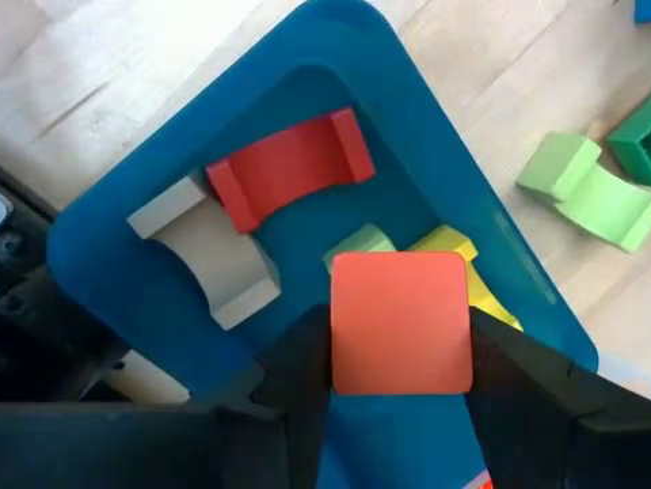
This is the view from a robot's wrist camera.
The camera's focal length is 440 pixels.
[request] Which has more distance from the camera: the surface at column 417, row 349 or the surface at column 129, row 21?
[reply] surface at column 129, row 21
[request] Who's closer to the camera, the surface at column 449, row 186 or the surface at column 160, row 389?
[reply] surface at column 449, row 186
[request] how far away is the surface at column 494, row 159 from the camera in this shot
Measure in millimetres. Digits only.
[reply] 215
